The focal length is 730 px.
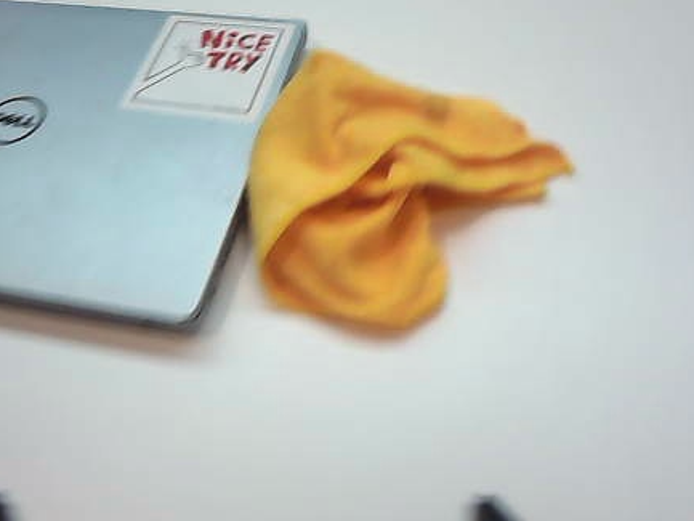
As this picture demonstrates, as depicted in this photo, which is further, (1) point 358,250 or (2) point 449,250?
(2) point 449,250

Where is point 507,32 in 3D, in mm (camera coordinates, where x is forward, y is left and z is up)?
(481, -105, 150)

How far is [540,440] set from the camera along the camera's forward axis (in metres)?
0.33

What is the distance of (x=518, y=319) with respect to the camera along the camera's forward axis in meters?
0.37

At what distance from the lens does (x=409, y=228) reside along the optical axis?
0.37 meters

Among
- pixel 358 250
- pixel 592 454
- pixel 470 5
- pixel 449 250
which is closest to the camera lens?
pixel 592 454

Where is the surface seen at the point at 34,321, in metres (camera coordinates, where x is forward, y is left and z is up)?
(0.385, 0.167, -0.033)

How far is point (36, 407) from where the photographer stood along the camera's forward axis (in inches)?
14.09

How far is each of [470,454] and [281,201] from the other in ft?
0.49

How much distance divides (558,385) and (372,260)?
104mm

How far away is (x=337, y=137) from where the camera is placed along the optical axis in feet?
1.27

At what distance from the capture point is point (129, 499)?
1.085 ft

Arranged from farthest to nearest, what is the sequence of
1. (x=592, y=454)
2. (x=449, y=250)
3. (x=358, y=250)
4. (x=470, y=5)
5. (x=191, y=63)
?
(x=470, y=5)
(x=191, y=63)
(x=449, y=250)
(x=358, y=250)
(x=592, y=454)

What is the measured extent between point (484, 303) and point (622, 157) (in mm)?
125

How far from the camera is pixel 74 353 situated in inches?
14.70

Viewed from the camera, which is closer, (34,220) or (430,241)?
(430,241)

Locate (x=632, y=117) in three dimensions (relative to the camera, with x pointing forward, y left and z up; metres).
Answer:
(0.432, -0.166, 0.083)

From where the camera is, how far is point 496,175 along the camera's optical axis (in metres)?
0.40

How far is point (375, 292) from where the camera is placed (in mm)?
361

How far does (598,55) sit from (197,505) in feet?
1.16

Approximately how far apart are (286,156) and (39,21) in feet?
0.79

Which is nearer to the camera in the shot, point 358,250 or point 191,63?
point 358,250

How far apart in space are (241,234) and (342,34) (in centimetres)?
17.4
